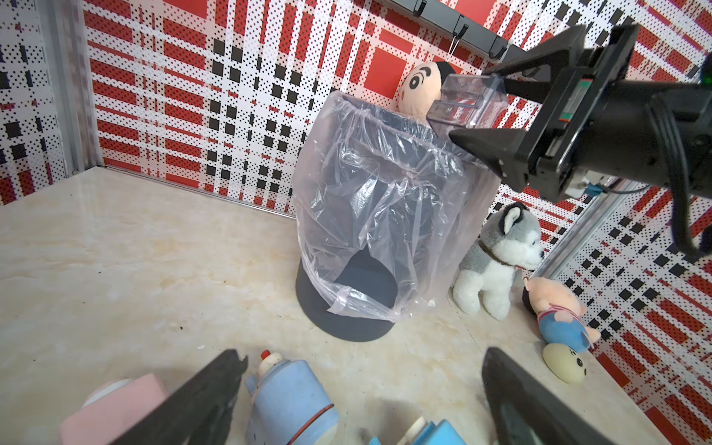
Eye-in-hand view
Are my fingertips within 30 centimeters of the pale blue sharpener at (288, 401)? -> Yep.
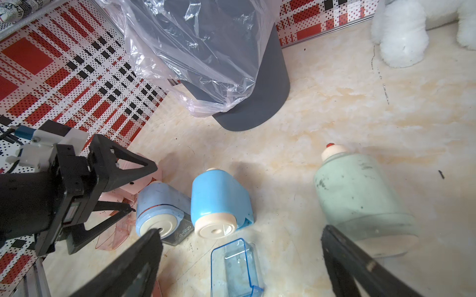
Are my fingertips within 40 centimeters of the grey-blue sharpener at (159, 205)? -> Yep.
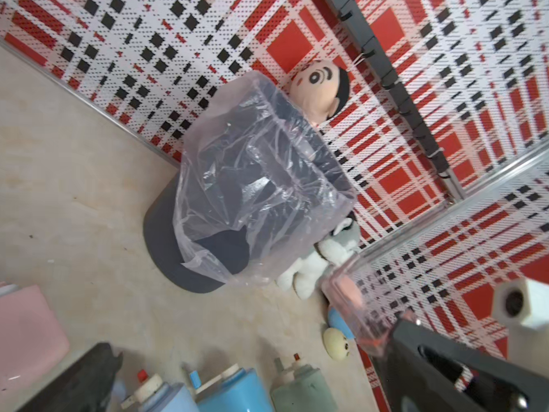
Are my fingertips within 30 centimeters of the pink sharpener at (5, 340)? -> Yep.
